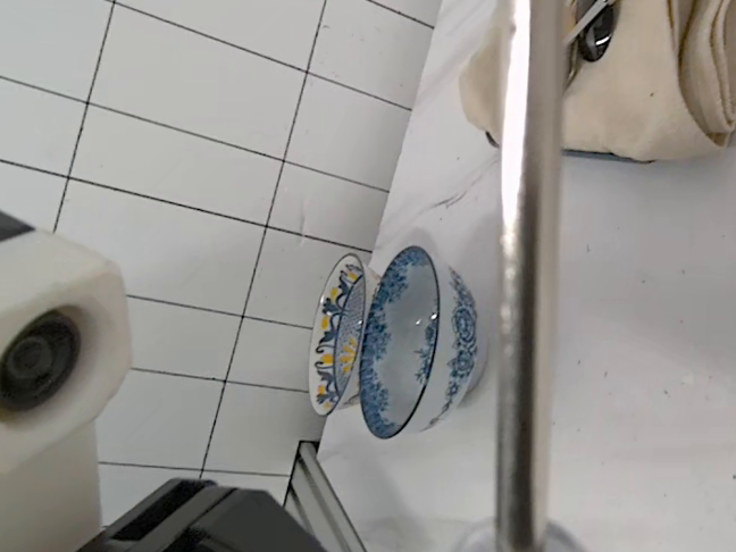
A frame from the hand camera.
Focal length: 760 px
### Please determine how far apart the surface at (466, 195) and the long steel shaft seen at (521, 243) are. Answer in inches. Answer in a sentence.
The 3D distance between the surface at (466, 195) and the long steel shaft seen at (521, 243) comes to 21.5 inches.

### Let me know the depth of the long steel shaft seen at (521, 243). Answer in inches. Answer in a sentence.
The image puts the long steel shaft seen at (521, 243) at a depth of 2.7 inches.

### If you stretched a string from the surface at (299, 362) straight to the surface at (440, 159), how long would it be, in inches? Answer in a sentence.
The distance of the surface at (299, 362) from the surface at (440, 159) is about 9.8 inches.

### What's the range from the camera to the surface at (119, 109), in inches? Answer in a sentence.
From the viewpoint of this photo, the surface at (119, 109) is 27.7 inches away.

